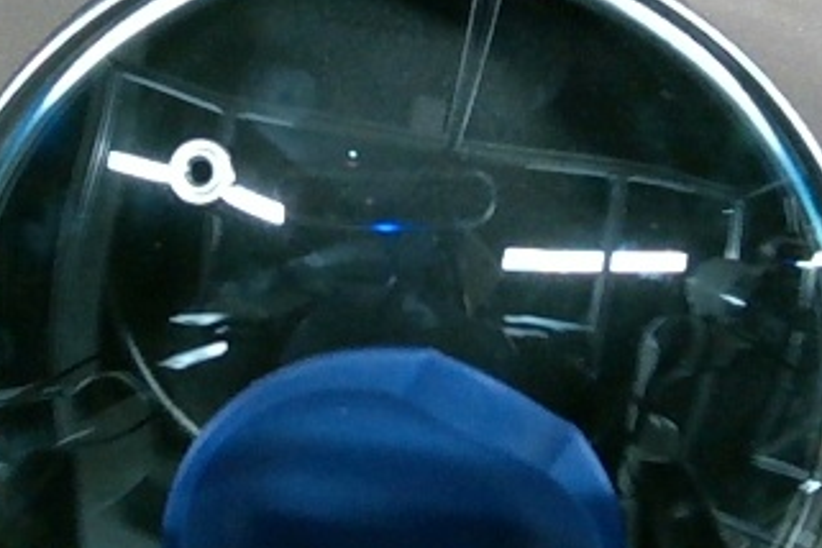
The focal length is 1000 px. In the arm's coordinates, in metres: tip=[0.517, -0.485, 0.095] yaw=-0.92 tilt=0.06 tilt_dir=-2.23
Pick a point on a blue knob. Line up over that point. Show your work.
Blue knob: at (393, 528)
Spot straight below the gripper: (358, 519)
Error right in the picture ≈ 0.007 m
Error up in the picture ≈ 0.016 m
Picture right, in the arm's axes = (cos(yaw), sin(yaw)) = (cos(-0.92), sin(-0.92)) = (0.606, -0.796)
Picture up, in the arm's axes = (-sin(yaw), cos(yaw)) = (0.796, 0.606)
Move = error right * picture right + error up * picture up = 0.007 * (0.606, -0.796) + 0.016 * (0.796, 0.606) = (0.017, 0.004) m
New position = tip + move = (0.517, -0.485) + (0.017, 0.004) = (0.534, -0.481) m
Distance to move = sqrt(0.017^2 + 0.004^2) = 0.017 m
Lined up before moving (within 0.02 m)? 0.017 < 0.02, so yes
